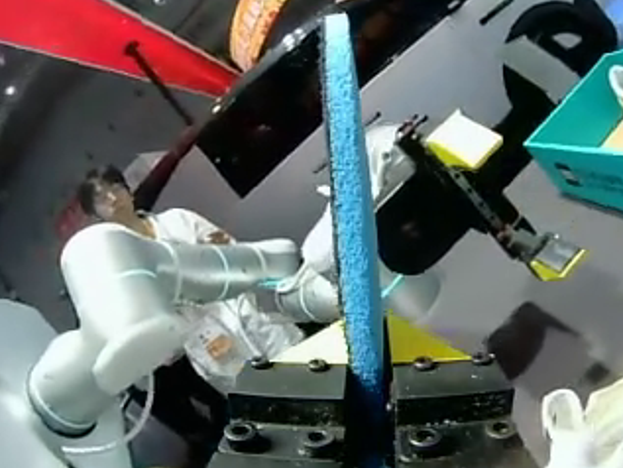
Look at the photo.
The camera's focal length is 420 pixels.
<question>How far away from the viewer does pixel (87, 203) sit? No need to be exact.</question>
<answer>5 feet</answer>
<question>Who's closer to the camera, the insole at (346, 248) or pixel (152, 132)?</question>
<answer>the insole at (346, 248)</answer>
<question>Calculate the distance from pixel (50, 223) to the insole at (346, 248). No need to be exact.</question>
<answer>23 feet</answer>
